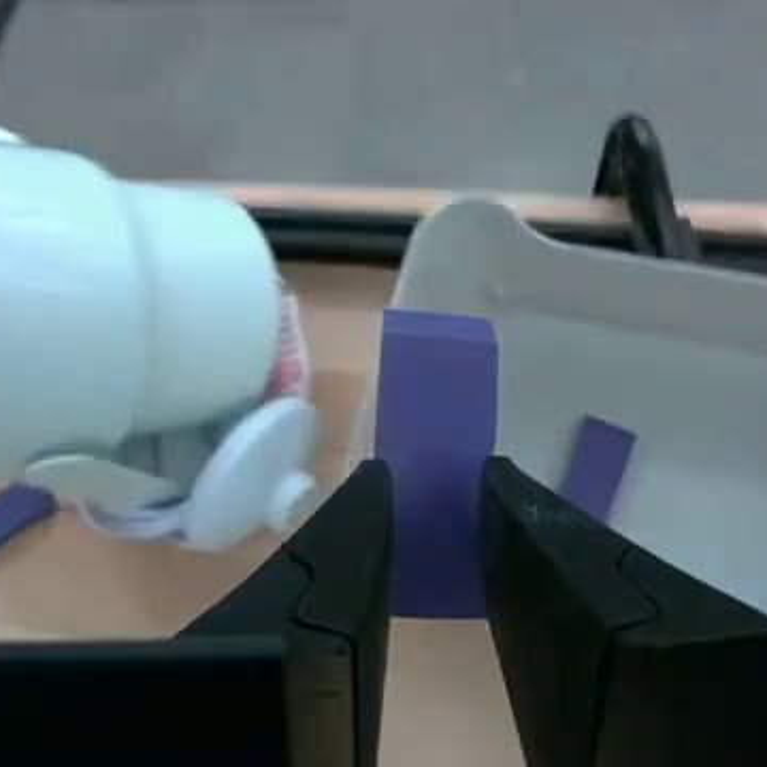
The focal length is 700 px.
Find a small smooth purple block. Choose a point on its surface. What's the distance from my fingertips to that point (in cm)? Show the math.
Where the fingertips would meet: at (447, 496), depth ≈ 10.9 cm
Small smooth purple block: at (437, 350), depth ≈ 11.6 cm
Forward = object depth − fingertip depth = 11.6 − 10.9 = 0.7 cm
Right of the fingertips ≈ -0.1 cm
Down from the fingertips ≈ -2.3 cm
Total distance = √(forward² + right² + down²) = √(0.7² + (-0.1)² + (-2.3)²) = 2.4 cm
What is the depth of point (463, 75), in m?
1.083
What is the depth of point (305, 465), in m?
0.271
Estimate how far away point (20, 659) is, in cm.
3.5
